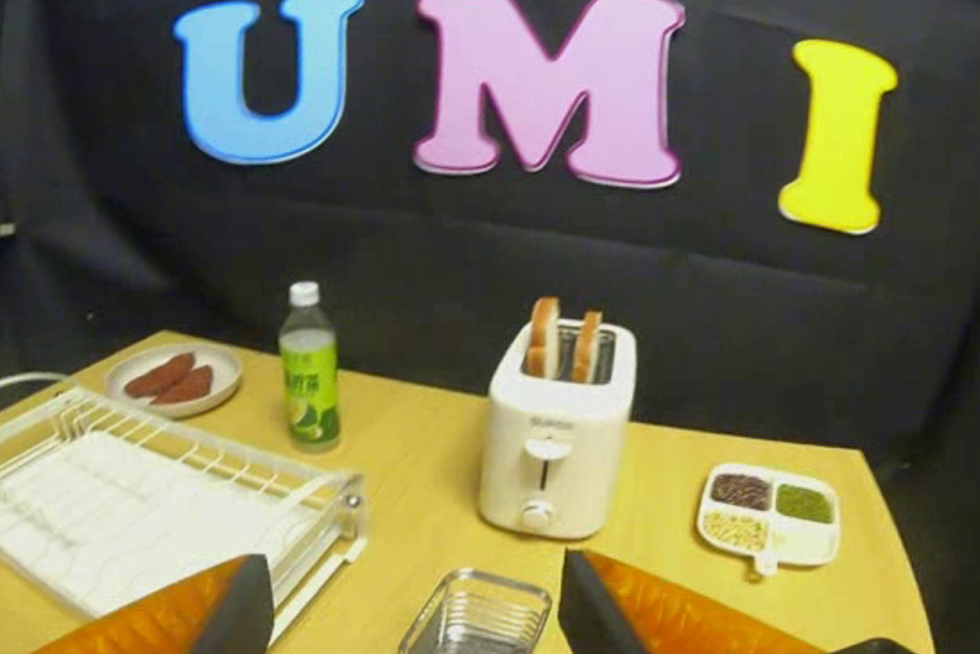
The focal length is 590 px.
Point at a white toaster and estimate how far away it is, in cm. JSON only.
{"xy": [559, 420], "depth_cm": 44.6}
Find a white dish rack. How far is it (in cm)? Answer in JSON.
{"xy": [113, 500], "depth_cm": 50.8}
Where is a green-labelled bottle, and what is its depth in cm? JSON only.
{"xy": [305, 339], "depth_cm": 59.4}
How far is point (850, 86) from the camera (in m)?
0.534
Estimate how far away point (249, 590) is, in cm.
12.4
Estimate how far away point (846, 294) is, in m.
0.638
